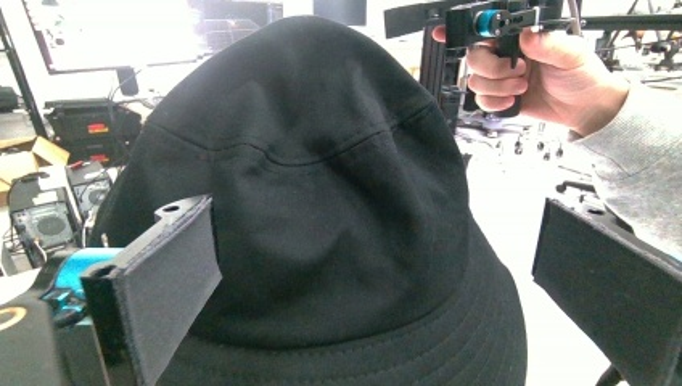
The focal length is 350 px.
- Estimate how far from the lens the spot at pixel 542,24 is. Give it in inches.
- about 9.9 inches
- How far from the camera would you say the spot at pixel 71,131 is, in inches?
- about 89.7 inches
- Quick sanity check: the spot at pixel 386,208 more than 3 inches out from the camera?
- yes
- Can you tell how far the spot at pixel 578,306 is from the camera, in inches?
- about 3.4 inches
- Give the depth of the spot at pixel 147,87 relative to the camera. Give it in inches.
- about 67.8 inches
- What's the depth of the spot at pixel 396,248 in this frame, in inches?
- about 6.8 inches
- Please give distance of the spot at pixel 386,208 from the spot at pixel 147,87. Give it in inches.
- about 75.1 inches
